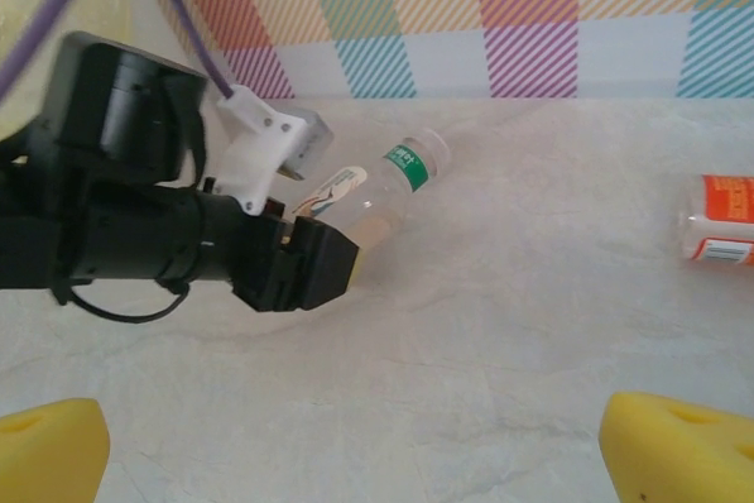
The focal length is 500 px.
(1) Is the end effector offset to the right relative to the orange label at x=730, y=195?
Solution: nope
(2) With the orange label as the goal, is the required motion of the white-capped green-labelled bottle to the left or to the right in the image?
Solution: right
